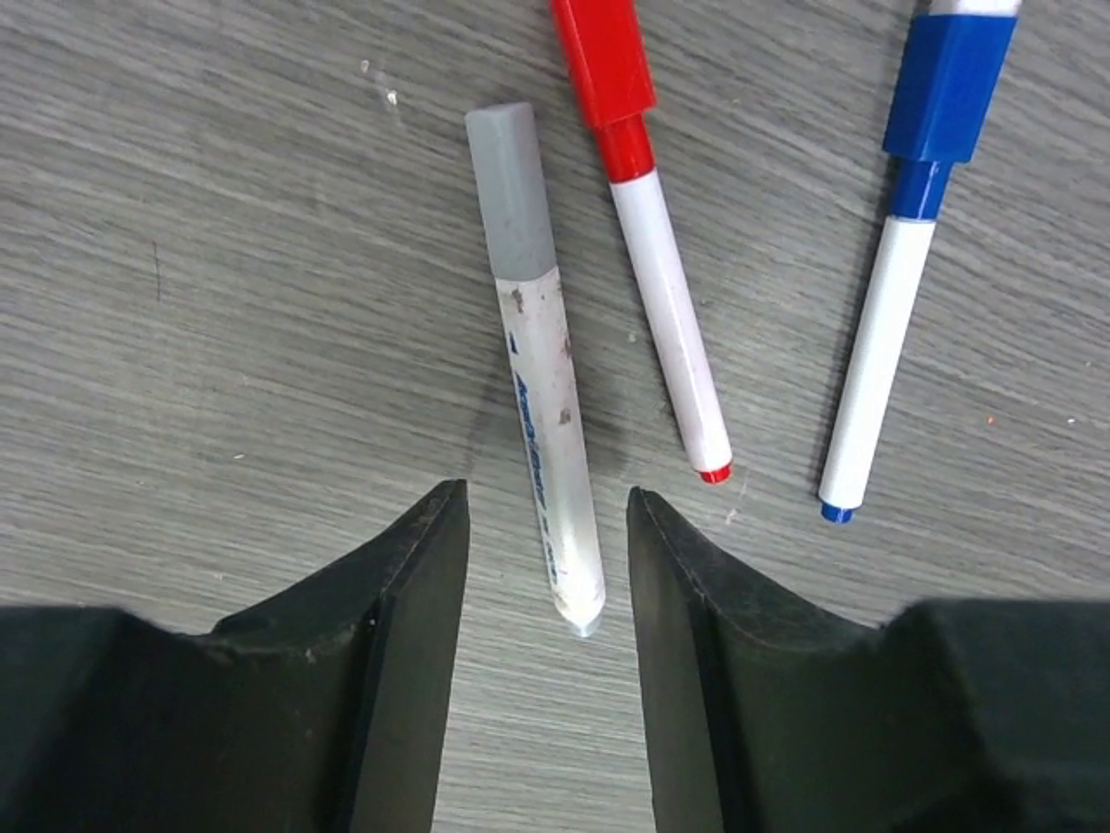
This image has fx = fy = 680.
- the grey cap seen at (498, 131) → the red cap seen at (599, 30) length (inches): 1
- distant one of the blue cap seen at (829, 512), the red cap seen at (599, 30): blue cap
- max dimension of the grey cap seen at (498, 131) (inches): 1
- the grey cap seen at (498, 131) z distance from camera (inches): 5
